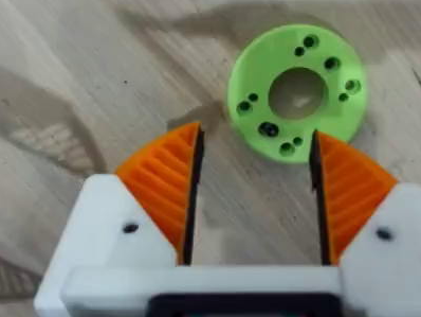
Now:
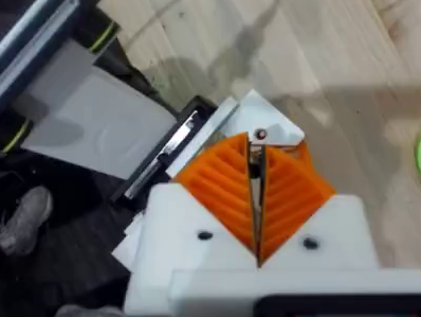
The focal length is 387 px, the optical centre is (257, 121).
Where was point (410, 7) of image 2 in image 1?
out of view
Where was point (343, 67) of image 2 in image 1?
[78, 5]
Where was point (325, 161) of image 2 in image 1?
[91, 171]
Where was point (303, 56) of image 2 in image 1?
out of view
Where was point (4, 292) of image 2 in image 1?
out of view
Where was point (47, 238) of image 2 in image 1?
out of view
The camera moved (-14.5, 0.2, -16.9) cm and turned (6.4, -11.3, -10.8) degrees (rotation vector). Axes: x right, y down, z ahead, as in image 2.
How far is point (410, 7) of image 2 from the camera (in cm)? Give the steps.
In image 1: out of view, so can't triangulate
Depth by eye ≈ 41.7 cm
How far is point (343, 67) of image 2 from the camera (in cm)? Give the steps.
In image 1: (78, 5)
Lens distortion: small
With the camera's turn undone = (78, 5) rotated by (-6.4, 11.3, 10.8) degrees = (186, 35)
Shift in x = 186 - 343 = -157 px
Pixels from centre = 186 - 257 = -71 px
Depth = (focal length × move right - pixels from centre × move ahead) / shift = (387 × (-14.5) - (-71) × (-16.9)) / (-157) = (-5611.5 - 1199.9) / (-157) = -6811.4 / (-157) = 43.4 cm
